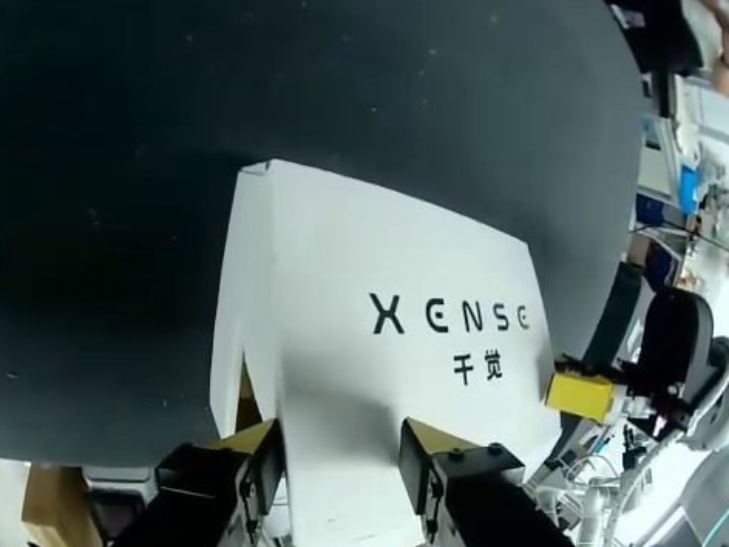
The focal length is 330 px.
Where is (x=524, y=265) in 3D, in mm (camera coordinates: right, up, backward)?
(116, 9, -217)

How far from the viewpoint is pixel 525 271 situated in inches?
8.46

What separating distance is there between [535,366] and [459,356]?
82 mm

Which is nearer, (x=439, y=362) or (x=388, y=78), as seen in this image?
(x=439, y=362)

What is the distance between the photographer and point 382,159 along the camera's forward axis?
189 mm

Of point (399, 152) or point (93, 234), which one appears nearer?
point (93, 234)

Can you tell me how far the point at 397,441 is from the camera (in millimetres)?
118

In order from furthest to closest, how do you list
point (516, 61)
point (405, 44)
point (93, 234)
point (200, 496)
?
point (516, 61) → point (405, 44) → point (93, 234) → point (200, 496)

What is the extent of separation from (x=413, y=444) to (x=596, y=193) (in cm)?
44.5

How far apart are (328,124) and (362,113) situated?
0.89 inches

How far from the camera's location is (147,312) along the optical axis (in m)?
0.14

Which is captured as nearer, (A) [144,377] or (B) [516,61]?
(A) [144,377]

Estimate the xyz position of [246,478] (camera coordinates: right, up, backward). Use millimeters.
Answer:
(-31, -54, -70)

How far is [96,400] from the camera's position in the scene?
13.5 cm

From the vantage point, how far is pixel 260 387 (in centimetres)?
11.3

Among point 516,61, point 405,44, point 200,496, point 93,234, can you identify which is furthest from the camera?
point 516,61

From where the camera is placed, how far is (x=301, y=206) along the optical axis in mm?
128

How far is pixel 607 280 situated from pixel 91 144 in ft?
2.31

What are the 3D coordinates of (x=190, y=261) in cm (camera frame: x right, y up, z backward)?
(-8.8, 0.8, -15.0)

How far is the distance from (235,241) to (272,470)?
102 millimetres

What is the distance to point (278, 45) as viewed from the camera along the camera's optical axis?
0.14 m

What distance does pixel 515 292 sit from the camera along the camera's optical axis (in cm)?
19.5
